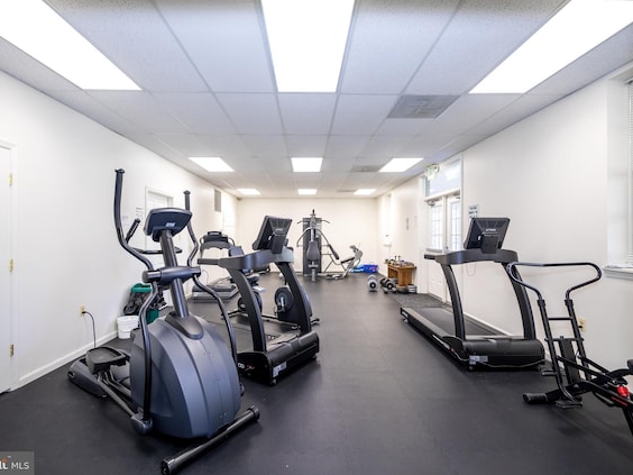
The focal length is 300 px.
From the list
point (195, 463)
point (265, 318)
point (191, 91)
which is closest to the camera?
point (195, 463)

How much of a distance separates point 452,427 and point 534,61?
279 centimetres

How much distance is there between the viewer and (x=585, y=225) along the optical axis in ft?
8.70

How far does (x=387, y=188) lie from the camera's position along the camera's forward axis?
7.79 m

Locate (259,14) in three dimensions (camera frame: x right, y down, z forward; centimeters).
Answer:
(-35, -137, 182)

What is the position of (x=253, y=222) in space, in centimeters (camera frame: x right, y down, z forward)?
(-205, -47, 962)

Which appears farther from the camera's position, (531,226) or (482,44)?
(531,226)

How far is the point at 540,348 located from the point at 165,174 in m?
5.45

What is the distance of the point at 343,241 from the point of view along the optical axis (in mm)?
9644

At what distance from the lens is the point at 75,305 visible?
309 centimetres

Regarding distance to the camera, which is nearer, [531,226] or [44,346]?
[44,346]

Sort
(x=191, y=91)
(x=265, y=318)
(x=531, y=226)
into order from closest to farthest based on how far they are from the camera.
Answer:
(x=191, y=91)
(x=531, y=226)
(x=265, y=318)

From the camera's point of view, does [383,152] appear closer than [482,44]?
No

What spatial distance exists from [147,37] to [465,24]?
2.10 metres

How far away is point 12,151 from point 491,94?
4.23 meters

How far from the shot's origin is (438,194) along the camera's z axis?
5.52m

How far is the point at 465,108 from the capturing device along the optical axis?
307cm

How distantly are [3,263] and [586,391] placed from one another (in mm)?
4504

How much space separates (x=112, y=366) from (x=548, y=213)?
4352 millimetres

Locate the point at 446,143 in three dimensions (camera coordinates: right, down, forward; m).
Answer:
(1.82, -1.32, 4.18)

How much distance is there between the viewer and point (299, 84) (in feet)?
8.51

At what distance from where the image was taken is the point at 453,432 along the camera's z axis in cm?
203

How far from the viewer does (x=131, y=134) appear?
3734mm
